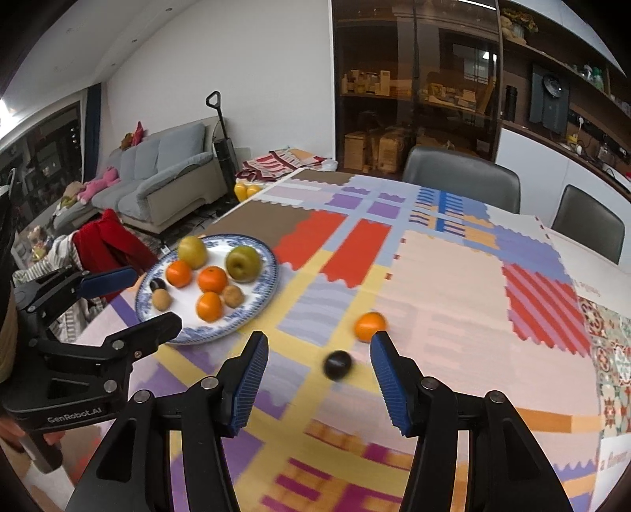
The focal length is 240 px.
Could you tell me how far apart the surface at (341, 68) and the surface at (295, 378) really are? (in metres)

1.380

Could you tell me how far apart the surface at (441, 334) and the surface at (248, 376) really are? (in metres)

0.233

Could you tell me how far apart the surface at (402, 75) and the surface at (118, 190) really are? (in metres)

2.954

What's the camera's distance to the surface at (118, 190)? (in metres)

1.976

